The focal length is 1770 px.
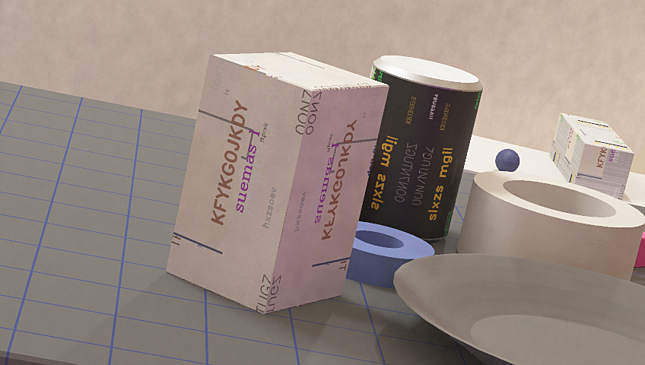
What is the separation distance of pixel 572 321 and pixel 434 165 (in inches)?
6.02

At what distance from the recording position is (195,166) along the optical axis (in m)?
0.963

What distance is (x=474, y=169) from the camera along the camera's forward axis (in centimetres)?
248.1

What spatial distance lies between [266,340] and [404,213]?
25.8cm

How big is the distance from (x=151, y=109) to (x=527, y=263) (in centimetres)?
420.3

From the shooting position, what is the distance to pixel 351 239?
0.998 metres

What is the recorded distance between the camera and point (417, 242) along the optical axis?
108.6cm

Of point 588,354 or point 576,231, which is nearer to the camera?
point 588,354

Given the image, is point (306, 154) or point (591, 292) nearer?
point (306, 154)

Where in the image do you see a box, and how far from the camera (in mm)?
[275,179], 934 mm

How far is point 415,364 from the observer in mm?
921

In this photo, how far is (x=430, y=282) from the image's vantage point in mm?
1010

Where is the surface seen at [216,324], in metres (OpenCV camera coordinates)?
(-0.055, 0.073, 0.914)

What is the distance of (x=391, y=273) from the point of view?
3.420 ft

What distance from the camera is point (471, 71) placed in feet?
19.748

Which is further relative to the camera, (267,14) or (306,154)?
(267,14)

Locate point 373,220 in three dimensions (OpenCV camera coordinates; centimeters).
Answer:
(3.3, 2.4, 114.9)
